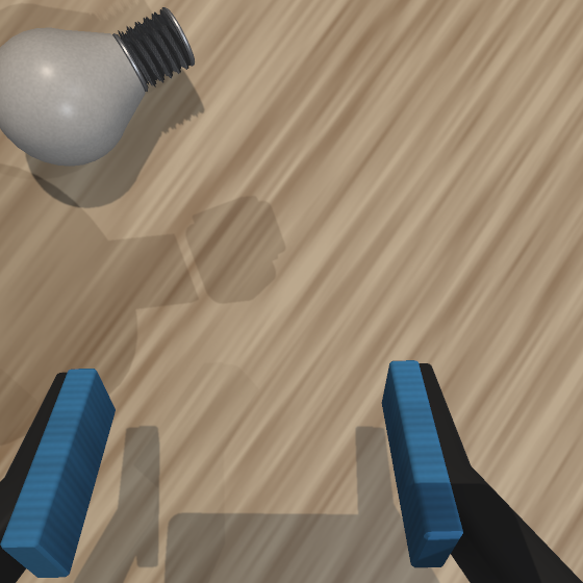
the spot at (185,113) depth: 16 cm
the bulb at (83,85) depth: 12 cm
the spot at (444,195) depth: 17 cm
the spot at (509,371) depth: 17 cm
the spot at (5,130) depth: 13 cm
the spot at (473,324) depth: 17 cm
